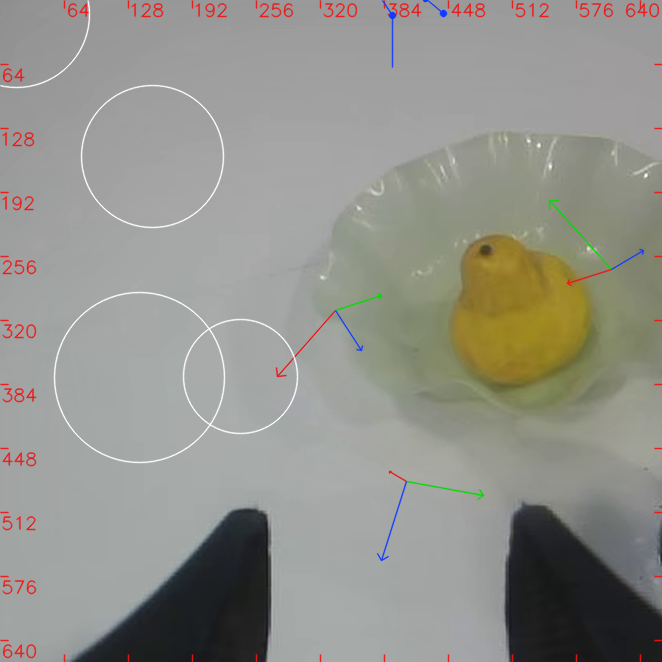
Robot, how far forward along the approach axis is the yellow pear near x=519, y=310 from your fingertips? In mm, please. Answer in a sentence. Measured along the approach axis, the fingertips are short of the yellow pear near x=519, y=310 by 273 millimetres.
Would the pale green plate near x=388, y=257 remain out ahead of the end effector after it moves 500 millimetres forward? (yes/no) No.
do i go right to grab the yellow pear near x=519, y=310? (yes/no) Yes.
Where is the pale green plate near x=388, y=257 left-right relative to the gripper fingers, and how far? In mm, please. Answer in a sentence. Relative to the jaws, the side-to-side position of the pale green plate near x=388, y=257 is 5 millimetres right.
